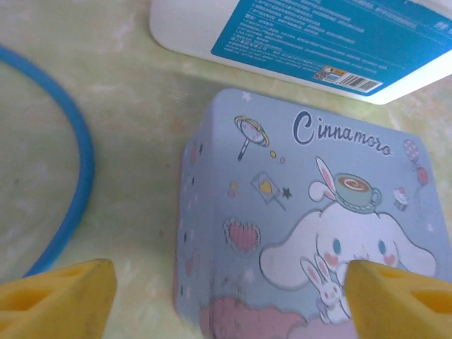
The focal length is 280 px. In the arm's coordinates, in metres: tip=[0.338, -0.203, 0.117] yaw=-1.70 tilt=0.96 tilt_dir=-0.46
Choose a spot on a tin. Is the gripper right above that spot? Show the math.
Tin: pixel (311, 233)
Spot straight below the gripper: (196, 261)
Gap right in the picture ≈ 0.058 m
Gap up in the picture ≈ 0.016 m
Picture right, in the arm's axes = (cos(yaw), sin(yaw)) = (cos(-1.70), sin(-1.70)) = (-0.129, -0.992)
Picture up, in the arm's axes = (-sin(yaw), cos(yaw)) = (0.992, -0.129)
Move = gap right × picture right + gap up × picture up = 0.058 × (-0.129, -0.992) + 0.016 × (0.992, -0.129) = (0.008, -0.060) m
Target = tip + move = (0.338, -0.203) + (0.008, -0.060) = (0.346, -0.263) m
Length of the move = √(0.008² + (-0.060)²) = 0.061 m
Lined up (within 0.02 m)? 0.061 ≥ 0.02, so no
